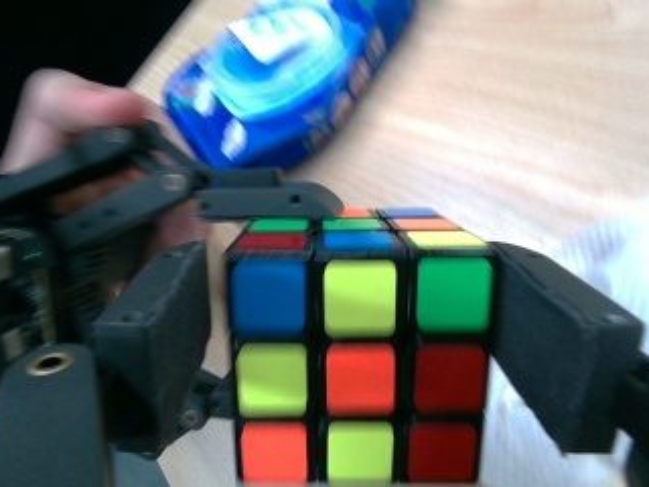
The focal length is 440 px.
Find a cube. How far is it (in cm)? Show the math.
Position in the image: (364, 356)
Opposite edges: (232, 344), (487, 344)
Size in pixels = 487 - 232 = 255 px
Real size ~ 4.8 cm
Distance from the camera = focal length * real size / size in pixels = 440 * 4.8 / 255 = 8.3 cm
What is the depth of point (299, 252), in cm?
8.1
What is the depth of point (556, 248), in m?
0.197
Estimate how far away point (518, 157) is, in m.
0.224
